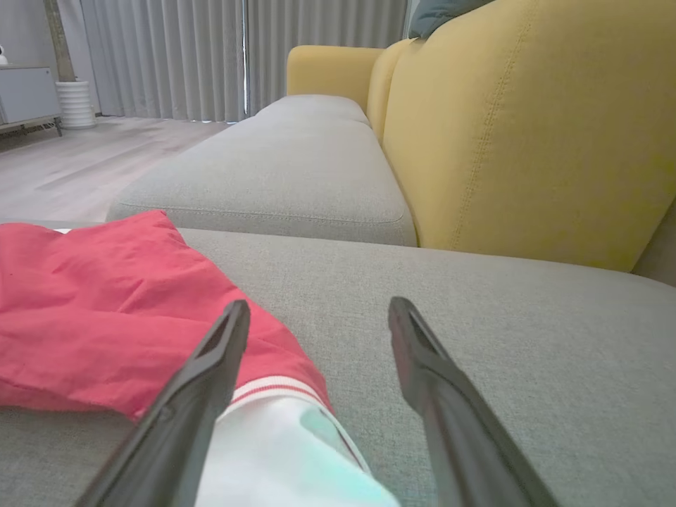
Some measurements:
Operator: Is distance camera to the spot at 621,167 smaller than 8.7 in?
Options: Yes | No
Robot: No
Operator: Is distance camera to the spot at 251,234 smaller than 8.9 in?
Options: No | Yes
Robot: No
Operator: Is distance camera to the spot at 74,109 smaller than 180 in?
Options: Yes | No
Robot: Yes
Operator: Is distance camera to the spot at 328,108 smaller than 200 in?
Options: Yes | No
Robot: Yes
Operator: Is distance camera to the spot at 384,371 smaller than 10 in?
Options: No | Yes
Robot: Yes
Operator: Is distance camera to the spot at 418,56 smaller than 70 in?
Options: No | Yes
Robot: Yes
